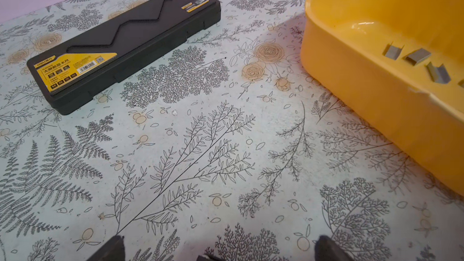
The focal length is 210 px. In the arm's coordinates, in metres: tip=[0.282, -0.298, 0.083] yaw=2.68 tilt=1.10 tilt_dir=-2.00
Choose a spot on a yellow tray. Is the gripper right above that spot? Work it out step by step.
Yellow tray: at (399, 5)
Going straight down, the gripper lands at: (223, 258)
Offset right in the picture: about 0.224 m
Offset up in the picture: about 0.249 m
Picture right, in the arm's axes = (cos(yaw), sin(yaw)) = (cos(2.68), sin(2.68)) = (-0.895, 0.445)
Picture up, in the arm's axes = (-sin(yaw), cos(yaw)) = (-0.445, -0.895)
Move = offset right * picture right + offset up * picture up = 0.224 * (-0.895, 0.445) + 0.249 * (-0.445, -0.895) = (-0.311, -0.123) m
Target = tip + move = (0.282, -0.298) + (-0.311, -0.123) = (-0.029, -0.421) m
Distance to move = sqrt((-0.311)^2 + (-0.123)^2) = 0.334 m
Lined up (within 0.02 m)? 0.334 >= 0.02, so no
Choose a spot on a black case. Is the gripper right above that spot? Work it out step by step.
Black case: at (155, 26)
Going straight down, the gripper lands at: (223, 258)
Offset right in the picture: about -0.086 m
Offset up in the picture: about 0.251 m
Picture right, in the arm's axes = (cos(yaw), sin(yaw)) = (cos(2.68), sin(2.68)) = (-0.895, 0.445)
Picture up, in the arm's axes = (-sin(yaw), cos(yaw)) = (-0.445, -0.895)
Move = offset right * picture right + offset up * picture up = -0.086 * (-0.895, 0.445) + 0.251 * (-0.445, -0.895) = (-0.035, -0.263) m
Target = tip + move = (0.282, -0.298) + (-0.035, -0.263) = (0.247, -0.561) m
Distance to move = sqrt((-0.035)^2 + (-0.263)^2) = 0.265 m
Lined up (within 0.02 m)? 0.265 >= 0.02, so no
